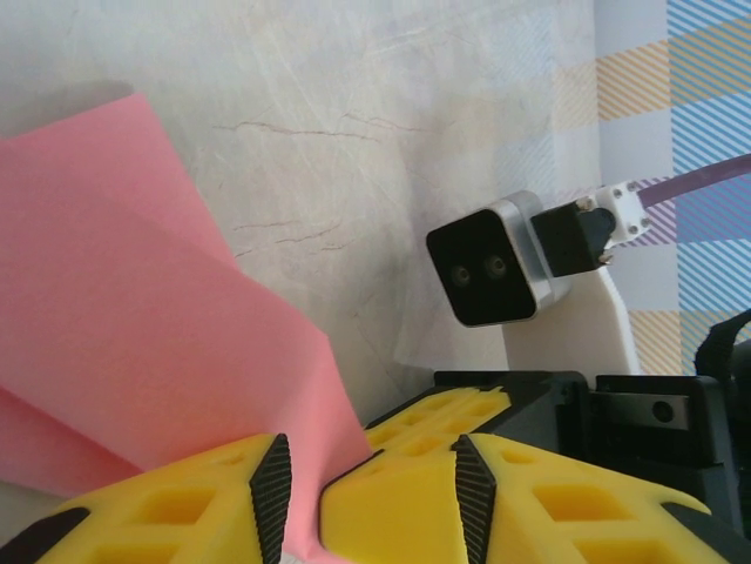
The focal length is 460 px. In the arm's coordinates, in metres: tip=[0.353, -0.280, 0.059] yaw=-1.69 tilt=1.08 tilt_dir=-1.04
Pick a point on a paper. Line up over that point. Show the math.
Paper: pixel (142, 295)
Going straight down, the gripper lands at: (237, 434)
Gap right in the image ≈ -0.028 m
Gap up in the image ≈ 0.033 m
Image right, in the arm's axes = (cos(yaw), sin(yaw)) = (cos(-1.69), sin(-1.69)) = (-0.119, -0.993)
Image up, in the arm's axes = (-sin(yaw), cos(yaw)) = (0.993, -0.119)
Move = gap right * image right + gap up * image up = -0.028 * (-0.119, -0.993) + 0.033 * (0.993, -0.119) = (0.036, 0.024) m
Target = tip + move = (0.353, -0.280) + (0.036, 0.024) = (0.389, -0.256) m
Distance to move = sqrt(0.036^2 + 0.024^2) = 0.043 m
Lined up before moving (within 0.02 m)? 0.043 >= 0.02, so no
